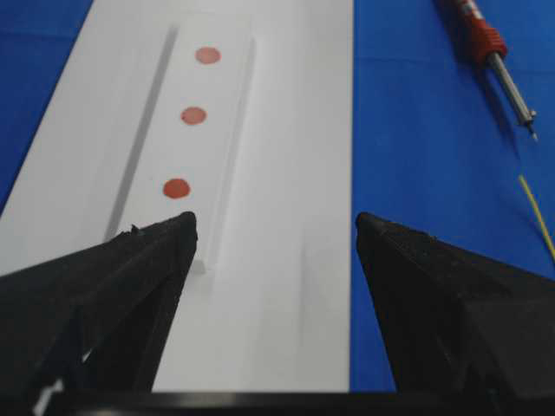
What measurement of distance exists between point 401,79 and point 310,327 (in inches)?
8.91

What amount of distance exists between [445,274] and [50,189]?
33.0cm

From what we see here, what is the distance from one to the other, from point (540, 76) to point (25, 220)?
16.12 inches

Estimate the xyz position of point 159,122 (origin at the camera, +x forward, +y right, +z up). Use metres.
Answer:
(0.388, -0.076, 0.057)

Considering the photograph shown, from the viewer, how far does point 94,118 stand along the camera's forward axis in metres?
0.412

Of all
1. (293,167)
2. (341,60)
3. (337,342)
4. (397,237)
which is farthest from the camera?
(341,60)

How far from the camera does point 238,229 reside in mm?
371

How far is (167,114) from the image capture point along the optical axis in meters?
0.391

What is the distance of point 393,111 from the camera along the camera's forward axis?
0.429 metres

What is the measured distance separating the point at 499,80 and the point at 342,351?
0.837 ft

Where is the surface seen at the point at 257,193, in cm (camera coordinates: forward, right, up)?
(38.8, -0.7, 0.7)

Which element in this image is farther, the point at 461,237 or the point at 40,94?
the point at 40,94

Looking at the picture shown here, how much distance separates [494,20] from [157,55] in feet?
0.994

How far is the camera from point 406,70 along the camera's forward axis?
455 millimetres

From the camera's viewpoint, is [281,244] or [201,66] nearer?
[281,244]

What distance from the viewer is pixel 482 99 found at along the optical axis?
17.17 inches

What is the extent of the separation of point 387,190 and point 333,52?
0.471 ft

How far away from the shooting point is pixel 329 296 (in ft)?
1.139

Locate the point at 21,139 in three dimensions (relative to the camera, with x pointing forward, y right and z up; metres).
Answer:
(0.396, -0.178, 0.046)

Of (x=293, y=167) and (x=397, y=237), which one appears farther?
(x=293, y=167)

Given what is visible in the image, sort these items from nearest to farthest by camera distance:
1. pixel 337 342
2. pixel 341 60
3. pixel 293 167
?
pixel 337 342 → pixel 293 167 → pixel 341 60

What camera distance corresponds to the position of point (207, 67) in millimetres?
416

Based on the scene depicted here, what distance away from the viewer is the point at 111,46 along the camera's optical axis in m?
0.460
